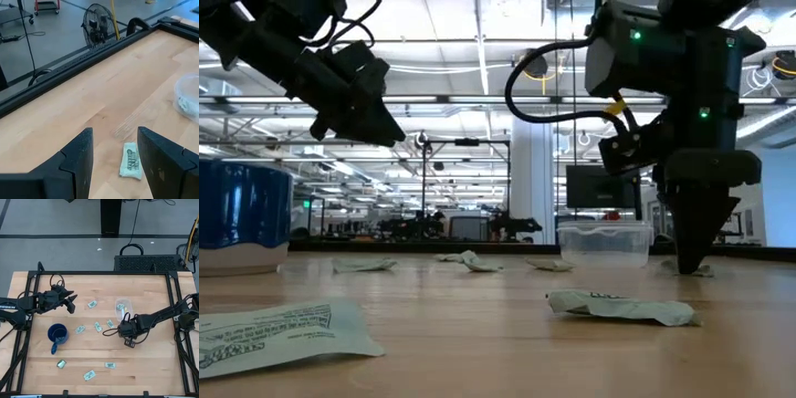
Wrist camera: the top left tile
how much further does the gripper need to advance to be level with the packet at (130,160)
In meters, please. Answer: 0.130 m ahead.
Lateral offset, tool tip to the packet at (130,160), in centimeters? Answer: 3.9 cm right, more or less.
